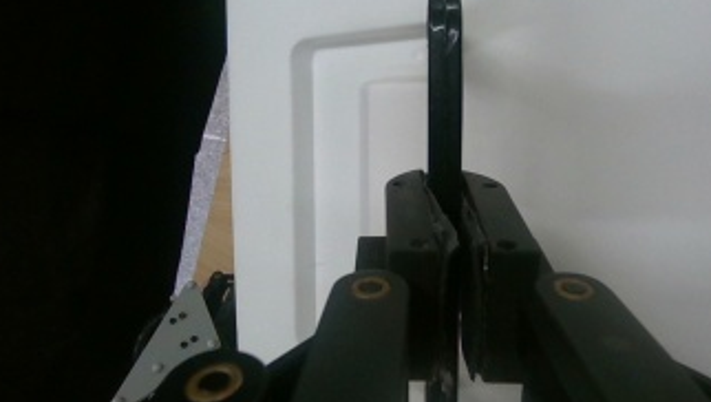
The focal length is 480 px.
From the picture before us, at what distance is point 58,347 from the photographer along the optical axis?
3.767 feet

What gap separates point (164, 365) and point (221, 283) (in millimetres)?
96

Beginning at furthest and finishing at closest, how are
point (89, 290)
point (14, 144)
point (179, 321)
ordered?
point (89, 290)
point (14, 144)
point (179, 321)

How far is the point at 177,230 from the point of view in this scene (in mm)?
1383

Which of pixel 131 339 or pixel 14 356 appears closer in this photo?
pixel 14 356

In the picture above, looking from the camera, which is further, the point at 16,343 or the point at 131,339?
the point at 131,339

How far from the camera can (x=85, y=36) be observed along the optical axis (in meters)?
1.06

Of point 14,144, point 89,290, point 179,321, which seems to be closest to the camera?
point 179,321

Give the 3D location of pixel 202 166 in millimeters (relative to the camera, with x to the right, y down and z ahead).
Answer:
(-443, -102, 1442)

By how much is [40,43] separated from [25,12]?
0.204 ft

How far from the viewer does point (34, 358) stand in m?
1.11

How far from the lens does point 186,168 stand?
4.472ft

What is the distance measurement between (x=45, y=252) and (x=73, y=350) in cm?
24.2

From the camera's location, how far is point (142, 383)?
33.2 centimetres

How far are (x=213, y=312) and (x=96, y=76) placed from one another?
3.004 ft

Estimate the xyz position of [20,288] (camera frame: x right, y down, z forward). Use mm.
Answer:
(-701, 182, 1081)

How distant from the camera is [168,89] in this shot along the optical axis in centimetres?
124.5

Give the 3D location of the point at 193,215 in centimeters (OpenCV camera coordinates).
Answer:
(-46.0, 3.9, 142.2)

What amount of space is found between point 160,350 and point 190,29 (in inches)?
41.74

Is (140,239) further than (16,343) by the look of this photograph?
Yes

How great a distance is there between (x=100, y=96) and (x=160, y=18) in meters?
0.23

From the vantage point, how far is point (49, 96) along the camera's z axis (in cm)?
105.1

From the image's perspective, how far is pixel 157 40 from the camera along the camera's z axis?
1.17m
